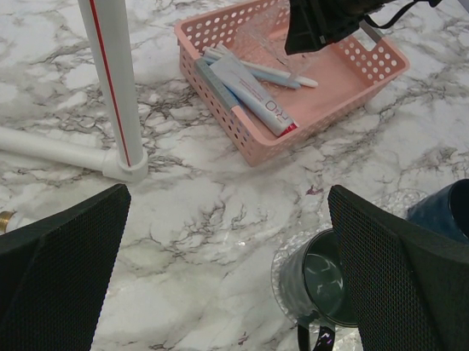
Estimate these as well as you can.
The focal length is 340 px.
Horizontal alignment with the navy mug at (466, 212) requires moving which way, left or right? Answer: Right, no doubt.
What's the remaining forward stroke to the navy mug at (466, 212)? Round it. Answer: 14 cm in the pointing direction.
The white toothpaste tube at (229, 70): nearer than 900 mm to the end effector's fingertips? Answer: Yep
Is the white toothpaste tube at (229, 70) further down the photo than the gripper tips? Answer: Nope.
